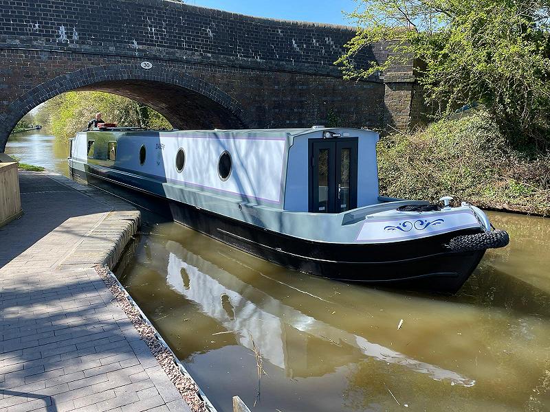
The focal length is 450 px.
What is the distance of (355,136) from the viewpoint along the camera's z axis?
19.4ft

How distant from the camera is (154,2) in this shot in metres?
11.7

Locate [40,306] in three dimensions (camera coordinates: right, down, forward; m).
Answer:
(-1.99, 0.86, 3.86)

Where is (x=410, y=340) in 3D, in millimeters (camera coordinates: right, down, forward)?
(1230, 1217, 4102)

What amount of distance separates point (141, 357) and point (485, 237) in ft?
11.1

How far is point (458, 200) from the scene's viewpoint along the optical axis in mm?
9422

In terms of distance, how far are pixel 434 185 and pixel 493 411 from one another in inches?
279

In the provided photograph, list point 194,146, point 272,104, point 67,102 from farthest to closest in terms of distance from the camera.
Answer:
point 67,102 > point 272,104 > point 194,146

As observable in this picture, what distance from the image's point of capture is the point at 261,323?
4.49m

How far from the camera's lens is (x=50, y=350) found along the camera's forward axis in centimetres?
313

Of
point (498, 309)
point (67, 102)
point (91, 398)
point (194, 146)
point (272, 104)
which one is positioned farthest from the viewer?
point (67, 102)

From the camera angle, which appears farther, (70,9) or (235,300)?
(70,9)

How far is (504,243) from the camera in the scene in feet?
14.6

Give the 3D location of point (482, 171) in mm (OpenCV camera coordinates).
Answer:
(4438, -741, 9664)

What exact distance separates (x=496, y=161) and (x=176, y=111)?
1088 cm

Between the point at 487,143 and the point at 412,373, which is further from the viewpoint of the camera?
the point at 487,143

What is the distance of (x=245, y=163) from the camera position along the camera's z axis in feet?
21.2

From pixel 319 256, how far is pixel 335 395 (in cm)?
230

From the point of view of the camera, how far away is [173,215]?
338 inches

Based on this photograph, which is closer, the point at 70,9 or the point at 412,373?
the point at 412,373

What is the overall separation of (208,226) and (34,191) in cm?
445

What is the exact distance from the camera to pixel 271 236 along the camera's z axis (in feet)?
19.5

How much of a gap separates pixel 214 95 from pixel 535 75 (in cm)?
805
